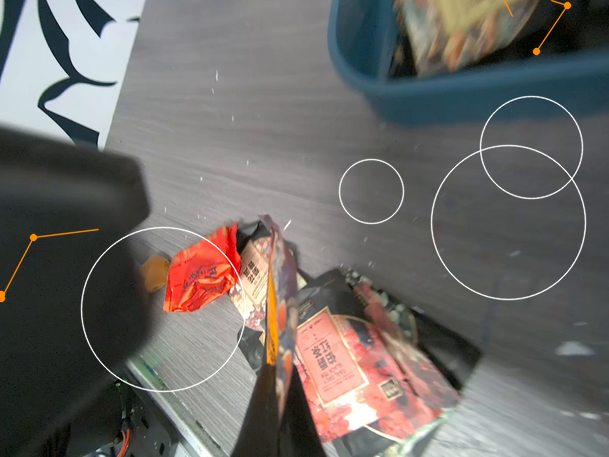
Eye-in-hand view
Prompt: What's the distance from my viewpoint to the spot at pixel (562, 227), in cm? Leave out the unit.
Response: 15.0

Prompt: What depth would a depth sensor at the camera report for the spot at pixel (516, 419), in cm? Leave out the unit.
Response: 14.7

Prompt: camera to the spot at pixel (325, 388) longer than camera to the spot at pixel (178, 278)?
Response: No

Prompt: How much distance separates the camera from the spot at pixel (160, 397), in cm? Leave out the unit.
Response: 26.6

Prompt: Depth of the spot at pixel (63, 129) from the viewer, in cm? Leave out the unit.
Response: 40.9

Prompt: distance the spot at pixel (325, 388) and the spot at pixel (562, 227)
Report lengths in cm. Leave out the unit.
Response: 15.8

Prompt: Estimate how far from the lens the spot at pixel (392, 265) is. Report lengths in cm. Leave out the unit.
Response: 18.5

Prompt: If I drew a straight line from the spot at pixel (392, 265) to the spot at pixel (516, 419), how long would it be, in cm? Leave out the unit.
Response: 9.6

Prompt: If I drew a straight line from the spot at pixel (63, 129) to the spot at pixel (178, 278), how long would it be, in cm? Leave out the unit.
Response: 39.5

